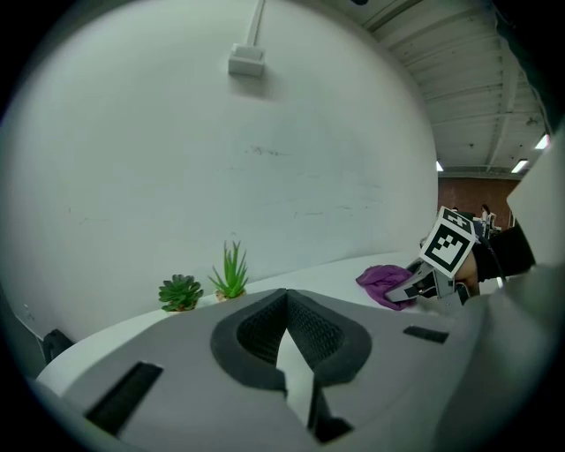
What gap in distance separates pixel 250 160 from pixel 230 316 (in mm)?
296

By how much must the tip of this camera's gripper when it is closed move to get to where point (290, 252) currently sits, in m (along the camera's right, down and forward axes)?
(0.008, 0.026, 0.243)

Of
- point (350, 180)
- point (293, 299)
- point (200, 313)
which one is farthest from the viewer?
point (350, 180)

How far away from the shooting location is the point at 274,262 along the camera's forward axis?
339 mm

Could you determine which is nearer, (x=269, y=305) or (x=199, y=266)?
(x=269, y=305)

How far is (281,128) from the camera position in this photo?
0.959ft

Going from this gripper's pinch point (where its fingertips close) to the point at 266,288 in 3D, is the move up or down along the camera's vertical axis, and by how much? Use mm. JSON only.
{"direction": "down", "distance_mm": 97}

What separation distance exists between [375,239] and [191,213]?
64.0 centimetres

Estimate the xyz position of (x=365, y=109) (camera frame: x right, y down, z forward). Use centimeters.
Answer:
(32.7, -46.1, 39.0)

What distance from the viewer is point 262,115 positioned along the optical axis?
0.270 meters

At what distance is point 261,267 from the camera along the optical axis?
0.328 m

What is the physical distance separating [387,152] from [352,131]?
0.240m

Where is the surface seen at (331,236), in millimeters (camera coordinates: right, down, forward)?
(144, 39, 398)

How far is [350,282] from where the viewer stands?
0.303m

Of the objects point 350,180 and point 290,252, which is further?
point 350,180

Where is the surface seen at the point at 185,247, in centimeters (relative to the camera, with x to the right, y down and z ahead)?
(-22.0, 5.3, 25.4)

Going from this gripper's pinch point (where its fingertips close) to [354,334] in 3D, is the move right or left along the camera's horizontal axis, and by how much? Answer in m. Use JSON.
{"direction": "right", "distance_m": 0.025}

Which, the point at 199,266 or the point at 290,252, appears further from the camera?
the point at 290,252

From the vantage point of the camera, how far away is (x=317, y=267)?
1.265 feet

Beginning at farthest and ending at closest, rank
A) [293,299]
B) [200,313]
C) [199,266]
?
[199,266] > [293,299] > [200,313]

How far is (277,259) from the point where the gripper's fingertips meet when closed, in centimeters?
23.6

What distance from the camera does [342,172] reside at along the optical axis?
38.1cm

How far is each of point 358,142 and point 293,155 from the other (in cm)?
27.6

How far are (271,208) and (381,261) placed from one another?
41.4 centimetres

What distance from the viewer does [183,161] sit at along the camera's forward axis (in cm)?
22.6

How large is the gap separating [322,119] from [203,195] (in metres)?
0.386

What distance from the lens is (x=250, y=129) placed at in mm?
266
